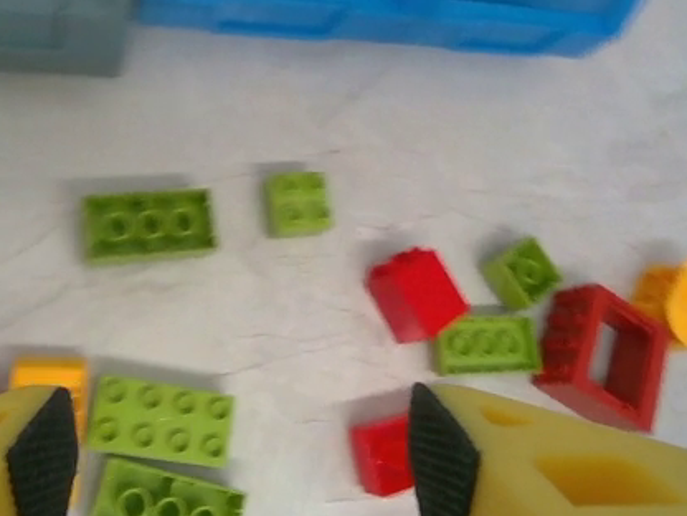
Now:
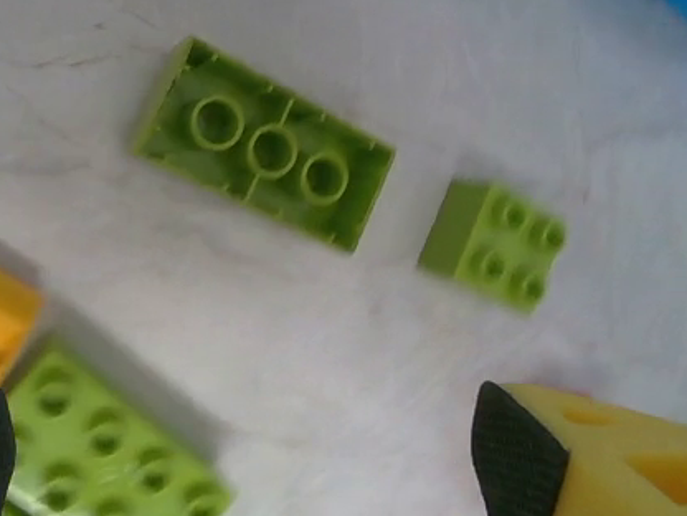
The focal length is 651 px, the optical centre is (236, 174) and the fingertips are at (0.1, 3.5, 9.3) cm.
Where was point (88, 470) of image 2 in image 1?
[151, 420]
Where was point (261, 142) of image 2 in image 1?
[145, 222]
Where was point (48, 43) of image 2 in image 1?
[18, 239]
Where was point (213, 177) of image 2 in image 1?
[130, 252]
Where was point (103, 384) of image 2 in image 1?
[137, 378]
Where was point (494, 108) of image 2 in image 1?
[258, 138]
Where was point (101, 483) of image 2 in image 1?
[162, 423]
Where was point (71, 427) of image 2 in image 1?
[132, 403]
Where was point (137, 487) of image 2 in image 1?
[181, 415]
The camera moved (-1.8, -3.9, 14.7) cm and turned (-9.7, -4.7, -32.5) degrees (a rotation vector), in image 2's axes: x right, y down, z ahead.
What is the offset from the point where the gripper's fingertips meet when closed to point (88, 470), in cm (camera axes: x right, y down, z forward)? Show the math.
Match in image 1: (151, 420)
Lens distortion: small
With the camera's turn undone = (151, 420) rotated by (9.7, 4.7, 32.5) degrees = (122, 239)
Disparity in y = 239 - 470 = -231 px
Pixels from centre = 239 - 174 = 65 px
Depth = (focal length * move down - pixels from centre * move ahead) / disparity = (651 * (-3.9) - 65 * 14.7) / (-231) = (-2538.9 - 955.5) / (-231) = -3494.4 / (-231) = 15.1 cm
Right of the camera = (x - centre x) * depth / focal length = (88 - 236) * 15.1 / 651 = -3.4 cm
Down from the camera = (y - centre y) * depth / focal length = (470 - 174) * 15.1 / 651 = 6.9 cm
Offset = (right, down, depth) - fingertips = (-3.4, 6.9, 15.1) - (0.1, 3.5, 9.3) = (-3.5, 3.4, 5.8) cm
Would the fingertips close on that exact spot? no
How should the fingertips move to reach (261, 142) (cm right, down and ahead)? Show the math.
Match in image 1: (145, 222)
Lens distortion: small
With the camera's turn undone = (145, 222) rotated by (9.7, 4.7, 32.5) degrees = (215, 76)
Disparity in y = 76 - 142 = -66 px
Pixels from centre = 76 - 174 = -98 px
Depth = (focal length * move down - pixels from centre * move ahead) / disparity = (651 * (-3.9) - (-98) * 14.7) / (-66) = (-2538.9 - (-1440.6)) / (-66) = -1098.3 / (-66) = 16.6 cm
Right of the camera = (x - centre x) * depth / focal length = (261 - 236) * 16.6 / 651 = 0.6 cm
Down from the camera = (y - centre y) * depth / focal length = (142 - 174) * 16.6 / 651 = -0.8 cm
Offset = (right, down, depth) - fingertips = (0.6, -0.8, 16.6) - (0.1, 3.5, 9.3) = (0.5, -4.3, 7.3) cm
Would the fingertips close on that exact spot? no
